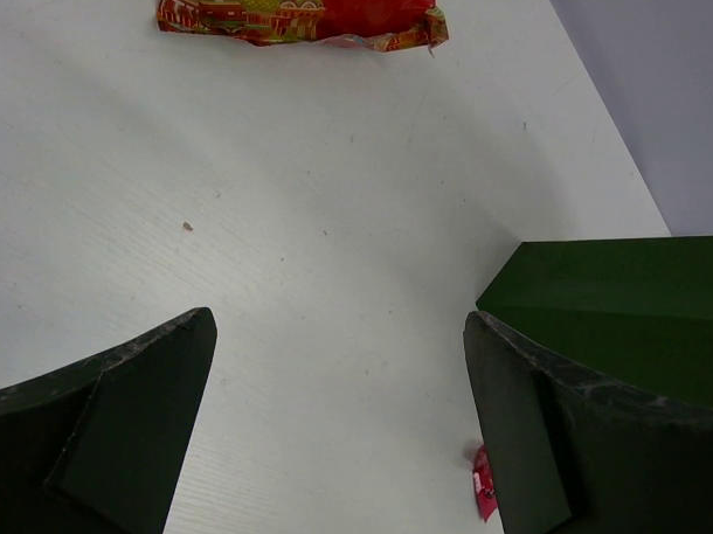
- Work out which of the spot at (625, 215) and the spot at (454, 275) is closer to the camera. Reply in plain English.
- The nearer one is the spot at (454, 275).
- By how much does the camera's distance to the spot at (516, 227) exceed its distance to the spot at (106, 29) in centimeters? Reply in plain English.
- My estimate is 25.7cm.
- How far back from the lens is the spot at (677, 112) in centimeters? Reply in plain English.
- Somewhere near 63.6cm.
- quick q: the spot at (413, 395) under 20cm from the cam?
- No
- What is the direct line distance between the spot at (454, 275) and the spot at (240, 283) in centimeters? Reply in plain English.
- About 22.3cm, straight-line.
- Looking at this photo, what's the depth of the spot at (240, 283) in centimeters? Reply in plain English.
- 31.3cm or so.
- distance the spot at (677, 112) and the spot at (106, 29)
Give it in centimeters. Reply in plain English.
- Approximately 70.4cm.
